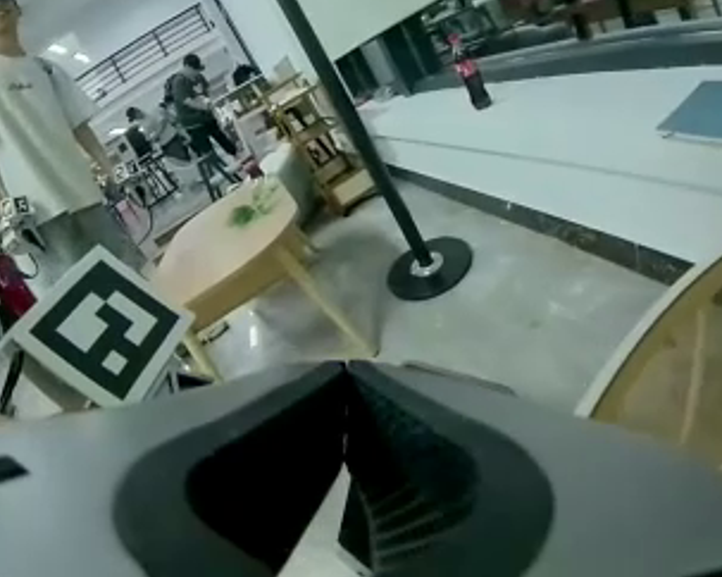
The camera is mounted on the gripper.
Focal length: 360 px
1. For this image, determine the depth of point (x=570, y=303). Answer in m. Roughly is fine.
I'd estimate 0.82 metres.
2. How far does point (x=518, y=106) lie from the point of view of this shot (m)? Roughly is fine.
Somewhere near 0.87 metres.
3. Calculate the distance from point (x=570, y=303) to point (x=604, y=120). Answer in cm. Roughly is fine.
Close to 43 centimetres.
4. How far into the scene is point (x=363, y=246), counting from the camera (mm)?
1575 millimetres.
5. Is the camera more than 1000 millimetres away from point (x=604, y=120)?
Nope.
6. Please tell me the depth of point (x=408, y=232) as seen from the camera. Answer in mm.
1116 millimetres, roughly.
